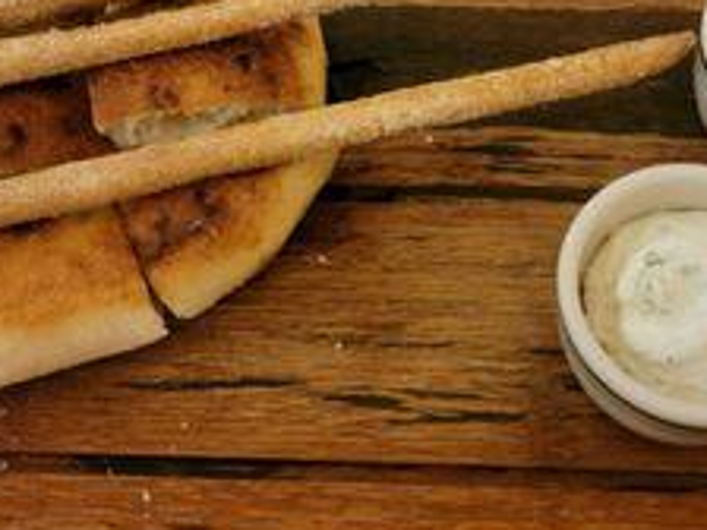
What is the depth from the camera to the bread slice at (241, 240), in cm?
35.1
